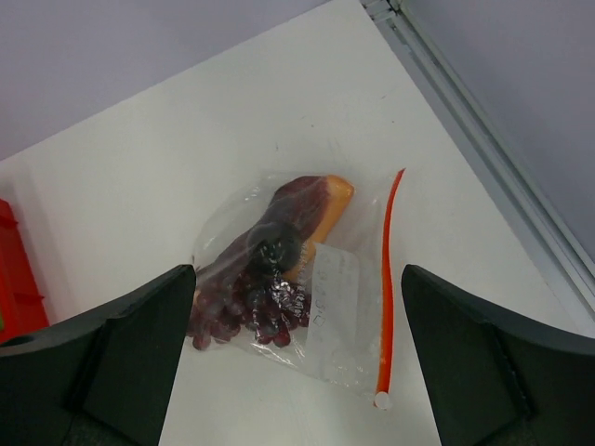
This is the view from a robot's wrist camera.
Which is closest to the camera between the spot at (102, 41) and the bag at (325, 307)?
the bag at (325, 307)
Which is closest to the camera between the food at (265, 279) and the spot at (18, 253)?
the food at (265, 279)
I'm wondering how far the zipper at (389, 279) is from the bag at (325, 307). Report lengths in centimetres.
approximately 8.4 centimetres
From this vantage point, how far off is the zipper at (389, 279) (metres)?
approximately 0.433 metres
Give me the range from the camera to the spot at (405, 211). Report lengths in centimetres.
approximately 46.6 centimetres
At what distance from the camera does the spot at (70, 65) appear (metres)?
approximately 0.528 metres
